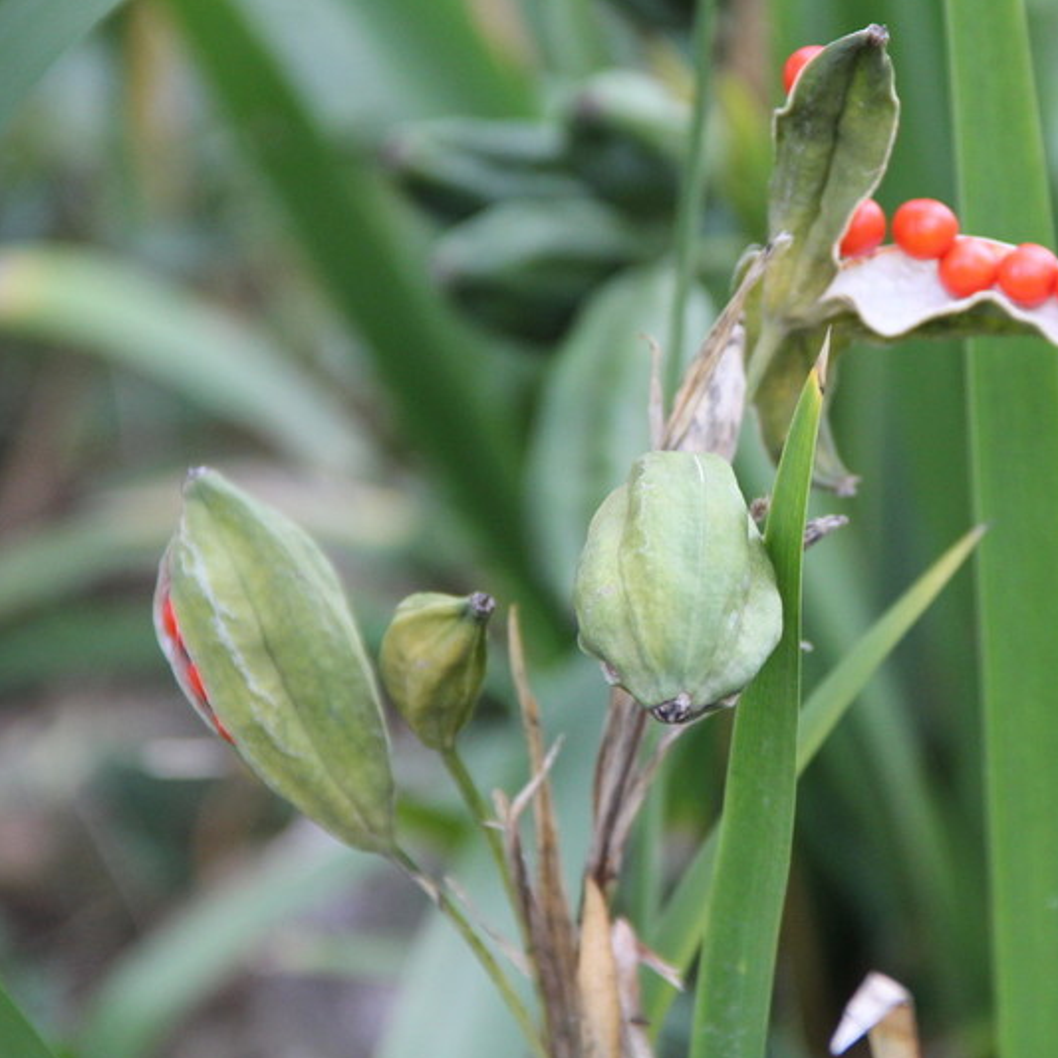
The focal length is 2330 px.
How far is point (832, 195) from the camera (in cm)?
29.5
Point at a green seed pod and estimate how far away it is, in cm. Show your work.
Location: (274, 660)
Opposite edges: (187, 481), (374, 850)
Apparent size = sqrt((374 - 187)**2 + (850 - 481)**2) = 414 px
True size ~ 5.3 cm
Depth = focal length * true size / apparent size = 2330 * 5.3 / 414 = 29.8 cm
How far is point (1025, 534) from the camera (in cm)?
33.9
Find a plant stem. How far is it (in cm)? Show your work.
Location: (487, 830)
Opposite edges: (449, 747), (530, 937)
Apparent size = sqrt((530 - 449)**2 + (937 - 747)**2) = 207 px
True size ~ 2.7 cm
Depth = focal length * true size / apparent size = 2330 * 2.7 / 207 = 30.4 cm
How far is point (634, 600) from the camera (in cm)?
27.0
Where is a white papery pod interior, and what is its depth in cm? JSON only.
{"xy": [929, 302], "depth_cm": 29.4}
